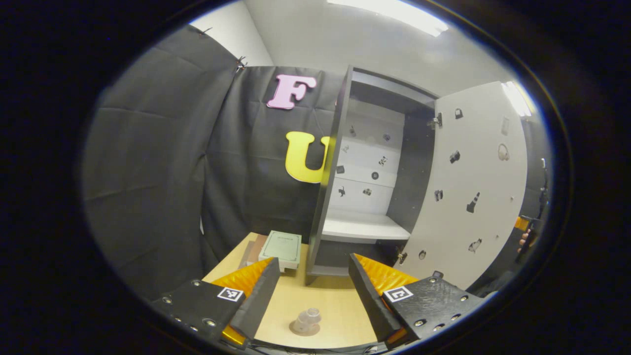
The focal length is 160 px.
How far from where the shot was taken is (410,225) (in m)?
0.520

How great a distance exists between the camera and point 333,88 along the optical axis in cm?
88.1

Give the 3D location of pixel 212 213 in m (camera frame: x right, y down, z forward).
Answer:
(-0.666, 0.248, 0.853)

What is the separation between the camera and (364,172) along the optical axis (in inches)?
29.26

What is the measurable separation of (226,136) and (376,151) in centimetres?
86.2

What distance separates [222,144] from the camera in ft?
2.714

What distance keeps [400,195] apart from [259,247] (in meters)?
0.744

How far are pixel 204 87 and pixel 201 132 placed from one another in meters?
0.331

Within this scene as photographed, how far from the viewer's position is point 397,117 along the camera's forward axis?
706 millimetres

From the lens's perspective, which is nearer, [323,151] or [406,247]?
[406,247]

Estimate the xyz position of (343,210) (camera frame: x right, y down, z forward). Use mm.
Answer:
(144, 170, 749)

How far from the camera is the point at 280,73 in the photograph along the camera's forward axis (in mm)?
860

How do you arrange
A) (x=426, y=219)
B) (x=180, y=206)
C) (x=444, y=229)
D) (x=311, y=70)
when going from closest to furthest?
(x=444, y=229)
(x=426, y=219)
(x=180, y=206)
(x=311, y=70)

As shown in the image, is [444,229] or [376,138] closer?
[444,229]

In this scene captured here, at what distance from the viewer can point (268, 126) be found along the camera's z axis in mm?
876

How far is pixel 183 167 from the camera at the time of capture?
0.645 m

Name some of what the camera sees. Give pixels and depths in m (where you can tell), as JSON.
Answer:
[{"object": "cabinet", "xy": [331, 197]}, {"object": "round brown coaster", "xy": [297, 329]}, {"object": "pale green book", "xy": [281, 246], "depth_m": 0.680}]

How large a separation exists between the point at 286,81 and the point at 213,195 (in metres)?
0.984
